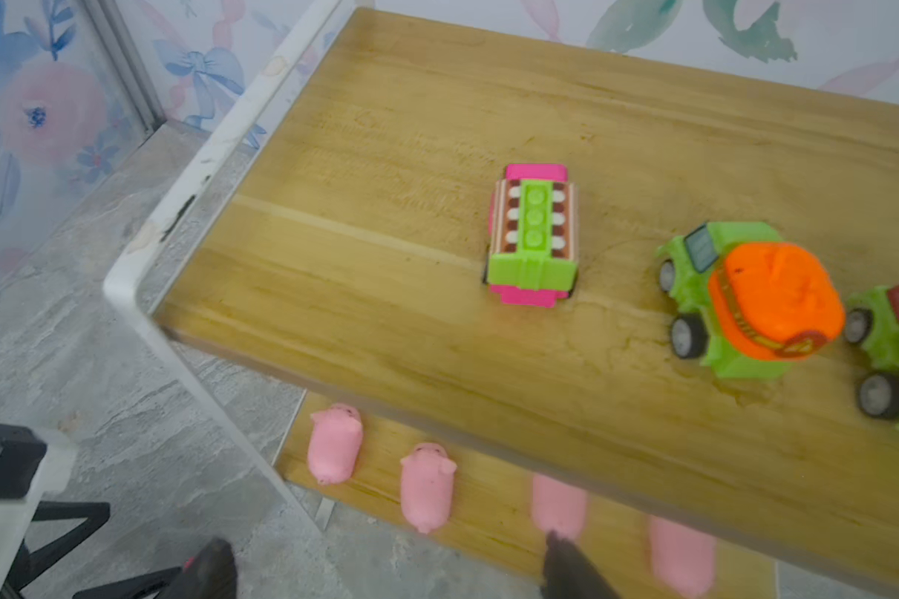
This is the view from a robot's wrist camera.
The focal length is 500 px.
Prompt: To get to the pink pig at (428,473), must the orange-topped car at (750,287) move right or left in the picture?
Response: left

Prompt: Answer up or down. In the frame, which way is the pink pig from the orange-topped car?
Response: down

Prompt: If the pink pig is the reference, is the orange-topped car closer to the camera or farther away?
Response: closer

